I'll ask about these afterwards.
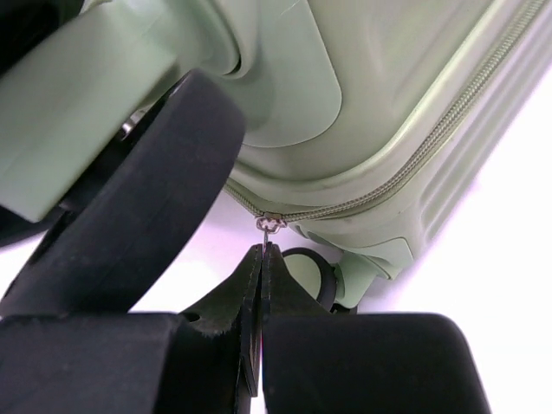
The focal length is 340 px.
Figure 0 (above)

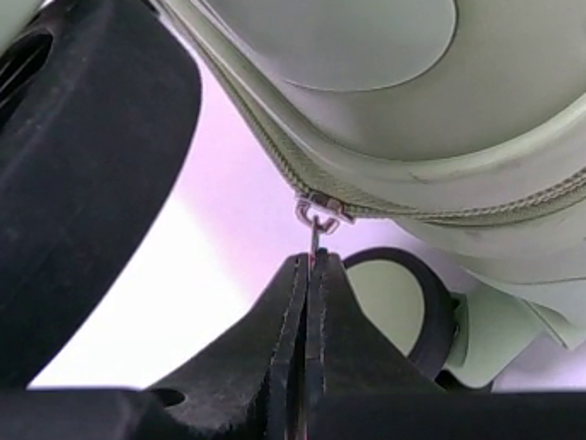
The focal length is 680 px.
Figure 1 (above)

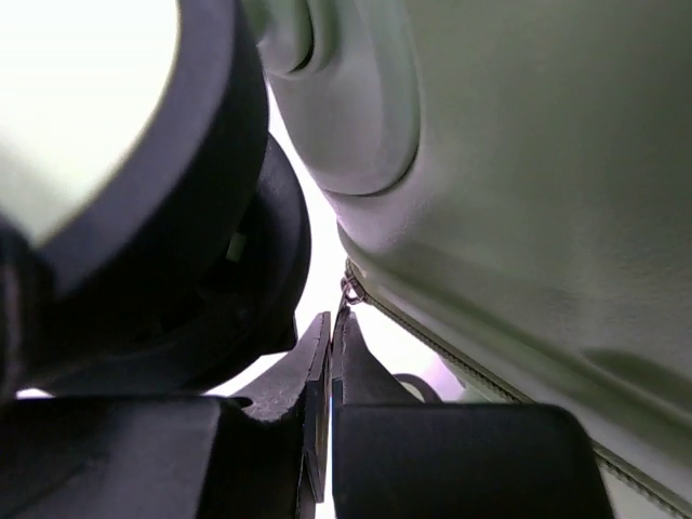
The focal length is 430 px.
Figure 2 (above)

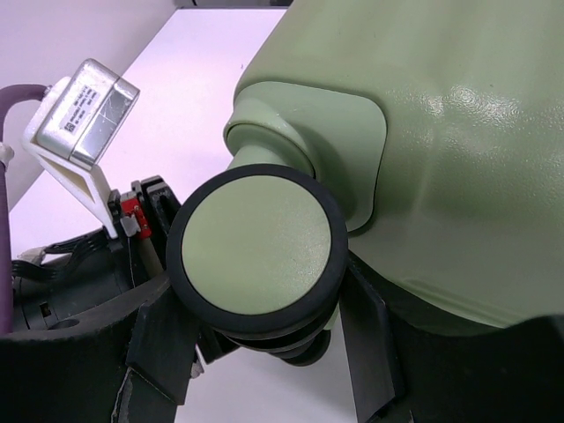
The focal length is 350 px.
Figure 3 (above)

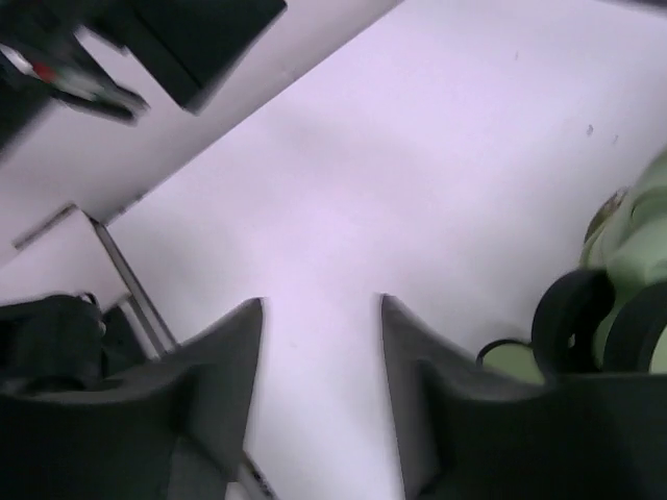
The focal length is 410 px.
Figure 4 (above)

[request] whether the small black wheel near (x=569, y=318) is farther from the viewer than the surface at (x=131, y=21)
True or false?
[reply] false
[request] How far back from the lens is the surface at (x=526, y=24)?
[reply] 55.8 centimetres
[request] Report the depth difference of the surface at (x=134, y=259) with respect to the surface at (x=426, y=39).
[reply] -8.7 centimetres
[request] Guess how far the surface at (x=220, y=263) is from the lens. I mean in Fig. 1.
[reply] 33.1 centimetres
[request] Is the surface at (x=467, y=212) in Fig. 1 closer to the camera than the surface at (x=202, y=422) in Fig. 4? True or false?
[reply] false
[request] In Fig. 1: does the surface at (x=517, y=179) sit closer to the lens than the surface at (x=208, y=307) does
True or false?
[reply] true
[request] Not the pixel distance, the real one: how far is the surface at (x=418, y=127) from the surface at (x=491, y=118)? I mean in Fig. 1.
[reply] 1.4 centimetres
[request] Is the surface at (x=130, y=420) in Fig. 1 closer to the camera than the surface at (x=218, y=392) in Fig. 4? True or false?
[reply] true
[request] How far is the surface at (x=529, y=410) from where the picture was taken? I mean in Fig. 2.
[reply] 3.3 centimetres
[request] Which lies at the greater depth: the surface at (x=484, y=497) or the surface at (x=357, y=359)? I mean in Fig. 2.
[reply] the surface at (x=357, y=359)
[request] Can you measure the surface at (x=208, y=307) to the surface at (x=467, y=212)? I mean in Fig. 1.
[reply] 20.1 centimetres
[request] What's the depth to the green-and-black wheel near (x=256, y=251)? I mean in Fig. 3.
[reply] 10.1 centimetres
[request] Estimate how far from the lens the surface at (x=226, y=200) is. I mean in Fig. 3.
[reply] 11.0 centimetres
